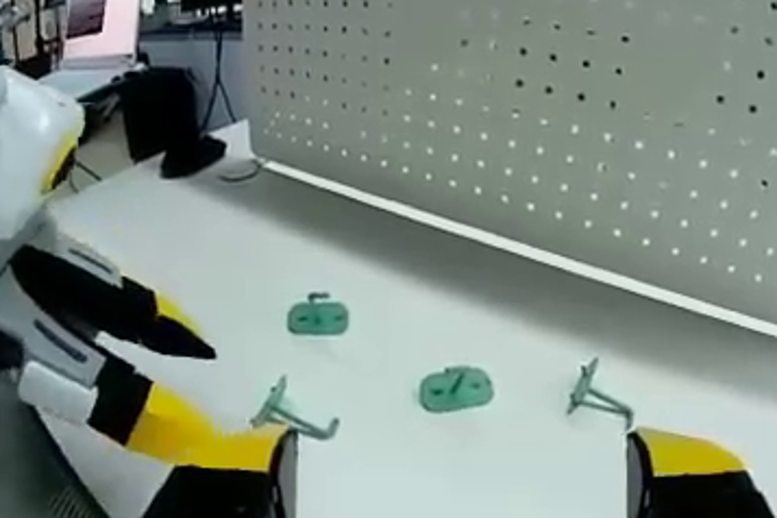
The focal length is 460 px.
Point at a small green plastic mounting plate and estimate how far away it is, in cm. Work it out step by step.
Location: (449, 390)
Edge pixels: (418, 394), (491, 382)
Apparent size = √((491 − 418)² + (394 − 382)²) = 74 px
True size ≈ 4.6 cm
Depth = focal length × true size ÷ apparent size = 460 × 4.6 ÷ 74 = 28.6 cm
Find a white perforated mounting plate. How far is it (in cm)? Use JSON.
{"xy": [667, 59], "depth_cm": 28.9}
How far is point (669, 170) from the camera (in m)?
0.32
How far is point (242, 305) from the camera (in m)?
0.33
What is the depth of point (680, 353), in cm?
31.1
